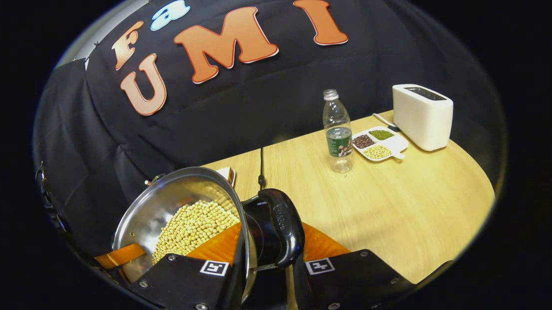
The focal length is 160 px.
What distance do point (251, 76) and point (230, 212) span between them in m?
0.511

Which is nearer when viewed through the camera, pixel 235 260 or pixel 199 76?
pixel 235 260

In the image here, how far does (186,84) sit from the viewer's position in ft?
1.549

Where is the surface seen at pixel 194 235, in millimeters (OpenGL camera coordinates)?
(-103, -120, -162)

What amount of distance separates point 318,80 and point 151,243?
0.719 meters

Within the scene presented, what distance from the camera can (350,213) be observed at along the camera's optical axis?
0.874 feet

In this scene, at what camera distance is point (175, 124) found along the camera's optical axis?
552 mm

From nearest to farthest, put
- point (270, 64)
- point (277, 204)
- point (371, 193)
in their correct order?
point (277, 204)
point (371, 193)
point (270, 64)

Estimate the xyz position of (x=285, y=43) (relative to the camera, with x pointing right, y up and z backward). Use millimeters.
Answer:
(46, 456, -441)

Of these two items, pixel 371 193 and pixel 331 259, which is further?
pixel 371 193

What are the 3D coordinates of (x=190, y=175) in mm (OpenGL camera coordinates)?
(-117, -33, -195)

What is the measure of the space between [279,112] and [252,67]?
0.220 m

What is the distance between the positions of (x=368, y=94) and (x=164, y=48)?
34.42 inches

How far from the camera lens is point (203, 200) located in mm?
206

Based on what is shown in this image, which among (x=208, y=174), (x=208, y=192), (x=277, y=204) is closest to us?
(x=277, y=204)

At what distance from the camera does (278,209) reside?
11.3 cm

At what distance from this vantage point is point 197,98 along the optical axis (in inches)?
20.14

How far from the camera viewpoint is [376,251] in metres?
0.175

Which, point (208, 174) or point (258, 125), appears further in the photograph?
point (258, 125)

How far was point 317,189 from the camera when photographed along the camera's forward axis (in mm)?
352

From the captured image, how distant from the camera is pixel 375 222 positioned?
0.736 ft

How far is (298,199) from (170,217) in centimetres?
26.6

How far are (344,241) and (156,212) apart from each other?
324mm
